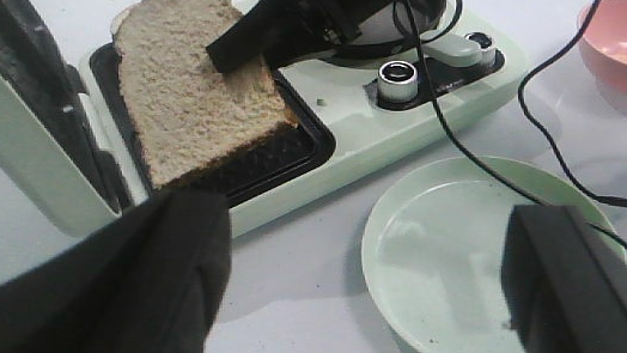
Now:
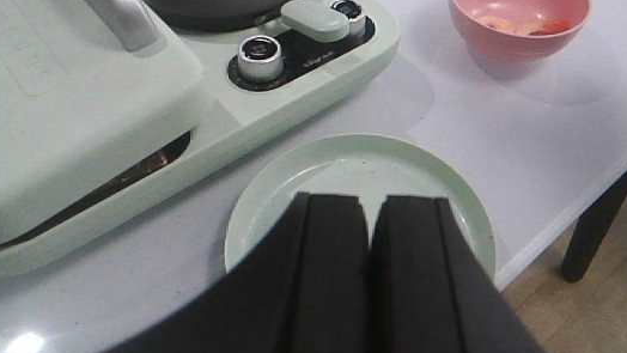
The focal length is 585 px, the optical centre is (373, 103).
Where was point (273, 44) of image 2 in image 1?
[410, 69]
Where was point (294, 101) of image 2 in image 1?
[428, 120]
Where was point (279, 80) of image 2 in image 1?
[414, 102]
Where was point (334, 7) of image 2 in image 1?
[467, 37]
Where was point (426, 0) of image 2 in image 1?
[553, 39]
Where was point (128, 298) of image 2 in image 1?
[275, 287]
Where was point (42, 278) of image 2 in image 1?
hidden
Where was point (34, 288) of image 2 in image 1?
hidden
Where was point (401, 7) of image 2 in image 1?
[528, 45]
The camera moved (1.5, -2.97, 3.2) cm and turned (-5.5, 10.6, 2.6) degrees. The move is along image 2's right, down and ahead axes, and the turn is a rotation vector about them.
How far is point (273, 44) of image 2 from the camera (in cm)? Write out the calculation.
Same point in image 1: (410, 69)
Lens distortion: small
Corrected for the turn = (410, 69) rotated by (5.5, -10.6, -2.6) degrees = (298, 12)
Parallax in y = 12 - 44 = -32 px
Pixels from centre = 12 - 103 = -91 px
Depth = (focal length * move down - pixels from centre * move ahead) / parallax = (585 * (-2.97) - (-91) * 3.2) / (-32) = (-1737.45 - (-291.2)) / (-32) = -1446.25 / (-32) = 45.2 cm
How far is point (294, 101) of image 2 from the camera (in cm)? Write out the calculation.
Same point in image 1: (428, 120)
Lens distortion: small
Corrected for the turn = (428, 120) rotated by (5.5, -10.6, -2.6) degrees = (319, 64)
Parallax in y = 64 - 101 = -37 px
Pixels from centre = 64 - 103 = -39 px
Depth = (focal length * move down - pixels from centre * move ahead) / parallax = (585 * (-2.97) - (-39) * 3.2) / (-37) = (-1737.45 - (-124.8)) / (-37) = -1612.65 / (-37) = 43.6 cm
